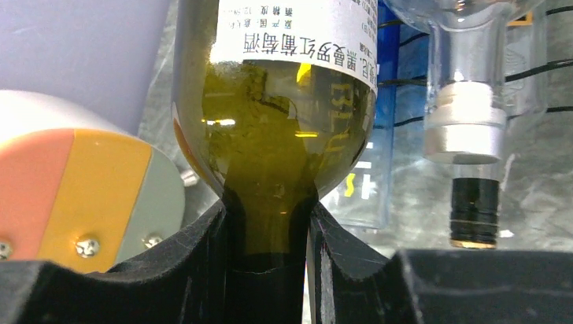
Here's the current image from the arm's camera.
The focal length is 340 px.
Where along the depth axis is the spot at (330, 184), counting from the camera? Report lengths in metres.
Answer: 0.116 m
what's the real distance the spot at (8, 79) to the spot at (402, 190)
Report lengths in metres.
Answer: 0.488 m
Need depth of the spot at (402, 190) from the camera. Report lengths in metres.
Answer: 0.314 m
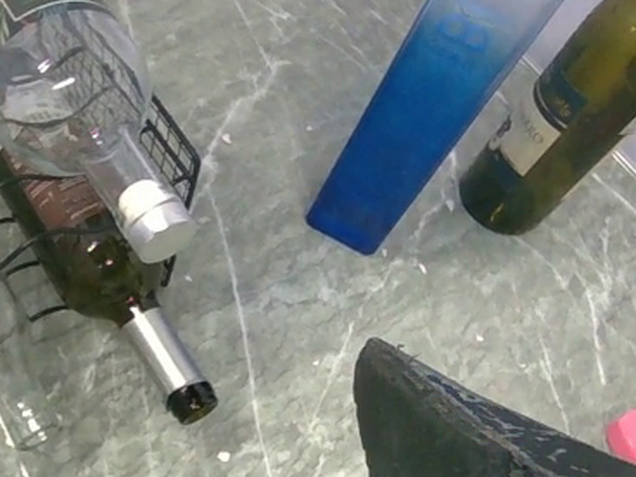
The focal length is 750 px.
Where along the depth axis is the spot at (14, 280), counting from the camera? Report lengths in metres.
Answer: 0.489 m
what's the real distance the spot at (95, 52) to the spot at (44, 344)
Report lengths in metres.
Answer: 0.203 m
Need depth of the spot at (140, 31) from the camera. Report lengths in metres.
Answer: 0.657 m
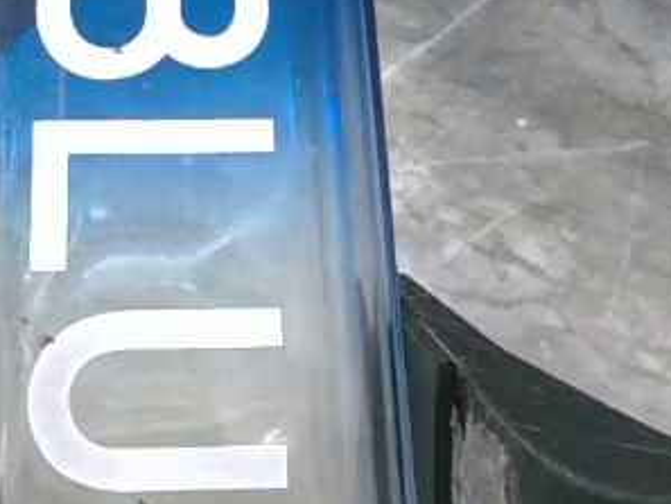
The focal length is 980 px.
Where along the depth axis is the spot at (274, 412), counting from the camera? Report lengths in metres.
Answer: 0.114 m
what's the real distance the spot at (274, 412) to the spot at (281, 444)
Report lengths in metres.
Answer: 0.004 m
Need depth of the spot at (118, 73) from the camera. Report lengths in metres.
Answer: 0.122 m
